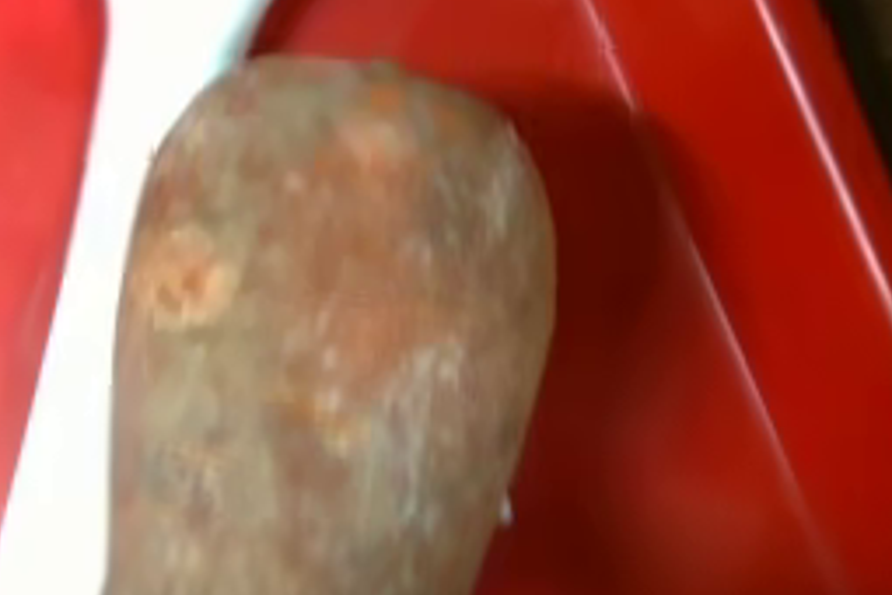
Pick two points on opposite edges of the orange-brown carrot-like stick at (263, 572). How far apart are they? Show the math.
Actual size ≈ 2.8 cm
Endpoints: (106, 560), (472, 589)
Size in the image = √((472 − 106)² + (589 − 560)²) = 367 px
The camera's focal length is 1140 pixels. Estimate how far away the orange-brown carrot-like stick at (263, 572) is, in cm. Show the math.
Depth = focal length × actual size / size in the image = 1140 × 2.8 / 367 = 8.7 cm
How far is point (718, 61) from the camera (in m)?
0.101
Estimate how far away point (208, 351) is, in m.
0.083
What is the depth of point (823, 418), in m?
0.108
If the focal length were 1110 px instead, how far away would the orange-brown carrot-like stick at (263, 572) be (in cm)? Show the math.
Depth = focal length × actual size / size in the image = 1110 × 2.8 / 367 = 8.5 cm
